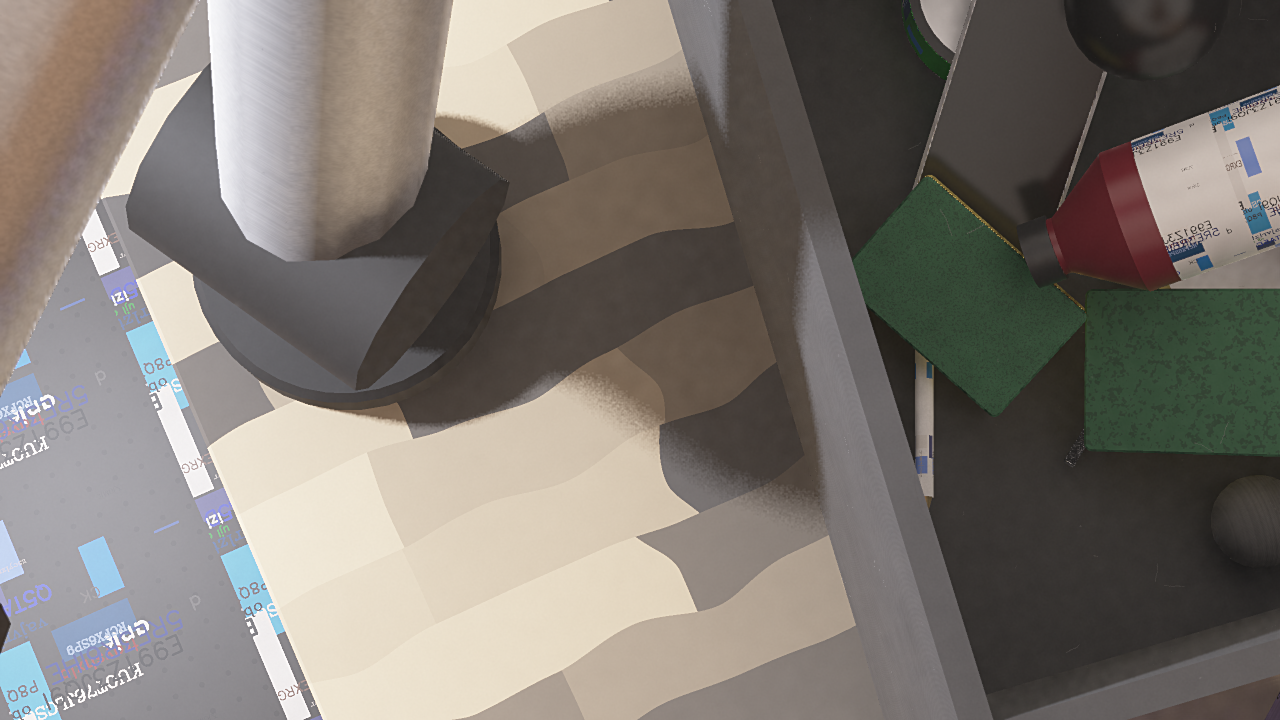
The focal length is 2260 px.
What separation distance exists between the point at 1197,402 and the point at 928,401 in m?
0.12

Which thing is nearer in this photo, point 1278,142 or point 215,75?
point 215,75

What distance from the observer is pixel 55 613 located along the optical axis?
176.1 centimetres

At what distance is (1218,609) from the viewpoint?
1057mm

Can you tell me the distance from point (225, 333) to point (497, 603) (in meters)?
0.18

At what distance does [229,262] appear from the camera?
2.998ft

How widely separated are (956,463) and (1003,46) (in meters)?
0.20

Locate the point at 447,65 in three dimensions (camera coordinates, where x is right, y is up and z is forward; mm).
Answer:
(-93, 142, 1091)

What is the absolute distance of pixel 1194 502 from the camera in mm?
1064

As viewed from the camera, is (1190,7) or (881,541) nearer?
(881,541)

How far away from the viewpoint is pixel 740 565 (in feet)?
3.47

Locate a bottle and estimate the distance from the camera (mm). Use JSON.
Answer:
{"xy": [1169, 202], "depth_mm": 960}

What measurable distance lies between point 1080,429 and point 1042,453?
0.071ft

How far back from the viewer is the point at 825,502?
1039 mm

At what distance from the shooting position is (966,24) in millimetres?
1044

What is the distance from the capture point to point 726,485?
1.06 meters

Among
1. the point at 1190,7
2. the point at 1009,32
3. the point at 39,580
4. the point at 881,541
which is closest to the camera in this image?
the point at 881,541

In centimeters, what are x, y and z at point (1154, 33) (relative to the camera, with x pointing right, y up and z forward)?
(22.0, 14.0, 96.6)
